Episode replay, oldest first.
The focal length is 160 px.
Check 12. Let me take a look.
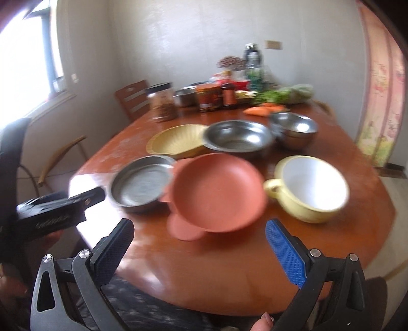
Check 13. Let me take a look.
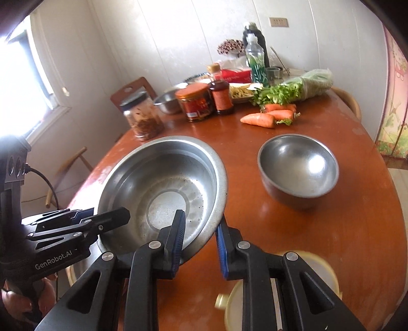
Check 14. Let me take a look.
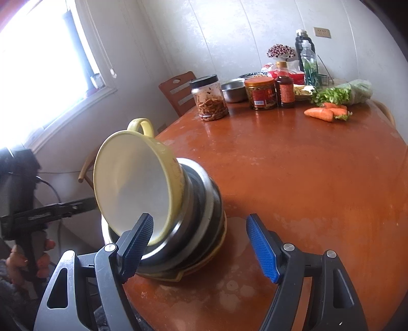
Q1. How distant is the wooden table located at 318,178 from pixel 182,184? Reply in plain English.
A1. The actual distance between pixel 182,184 and the wooden table located at 318,178 is close to 21.9 centimeters.

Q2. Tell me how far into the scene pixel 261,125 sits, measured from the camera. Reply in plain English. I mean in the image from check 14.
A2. Along the camera's viewing axis, pixel 261,125 is 37.8 centimeters out.

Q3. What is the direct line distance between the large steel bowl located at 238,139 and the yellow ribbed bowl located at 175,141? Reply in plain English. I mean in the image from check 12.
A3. From the large steel bowl located at 238,139 to the yellow ribbed bowl located at 175,141 it is 15.6 centimeters.

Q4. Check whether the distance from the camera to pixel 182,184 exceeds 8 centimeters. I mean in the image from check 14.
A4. yes

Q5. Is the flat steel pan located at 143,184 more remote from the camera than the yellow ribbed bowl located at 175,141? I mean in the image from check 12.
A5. no

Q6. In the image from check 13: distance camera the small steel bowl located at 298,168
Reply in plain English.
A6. The z-distance from the camera to the small steel bowl located at 298,168 is 20.6 centimeters.

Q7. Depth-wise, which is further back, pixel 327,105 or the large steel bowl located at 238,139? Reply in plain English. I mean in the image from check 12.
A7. Checking pixel 327,105 against the large steel bowl located at 238,139, the farther from the camera turns out to be pixel 327,105.

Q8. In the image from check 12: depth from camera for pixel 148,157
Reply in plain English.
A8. The range from the camera to pixel 148,157 is 32.0 centimeters.

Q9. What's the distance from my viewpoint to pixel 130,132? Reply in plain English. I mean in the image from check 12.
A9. In camera coordinates, pixel 130,132 has a depth of 53.7 centimeters.

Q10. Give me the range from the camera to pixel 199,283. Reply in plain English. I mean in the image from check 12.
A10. By my estimate, pixel 199,283 is 14.8 centimeters from the camera.

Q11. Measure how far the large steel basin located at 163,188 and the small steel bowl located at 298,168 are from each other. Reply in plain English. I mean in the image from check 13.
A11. The large steel basin located at 163,188 and the small steel bowl located at 298,168 are 19.5 centimeters apart.

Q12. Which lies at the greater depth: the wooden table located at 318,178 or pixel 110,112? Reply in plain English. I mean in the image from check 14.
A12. In terms of distance to the camera, between the wooden table located at 318,178 and pixel 110,112 the larger belongs to pixel 110,112.

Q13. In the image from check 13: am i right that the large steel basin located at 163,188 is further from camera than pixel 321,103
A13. no

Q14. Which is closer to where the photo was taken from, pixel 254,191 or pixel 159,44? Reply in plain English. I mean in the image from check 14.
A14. Comparing how far pixel 254,191 and pixel 159,44 are from the camera, the nearer is pixel 254,191.

